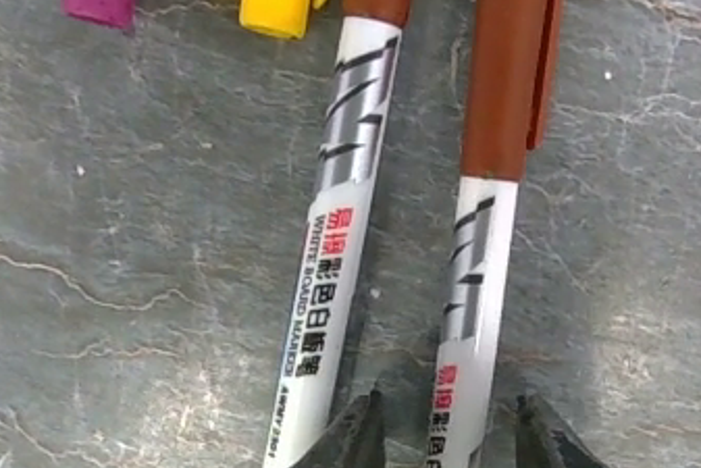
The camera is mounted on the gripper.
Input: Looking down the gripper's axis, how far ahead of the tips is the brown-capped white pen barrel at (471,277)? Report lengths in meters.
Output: roughly 0.014 m
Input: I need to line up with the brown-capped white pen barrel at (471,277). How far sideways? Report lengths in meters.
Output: 0.004 m right
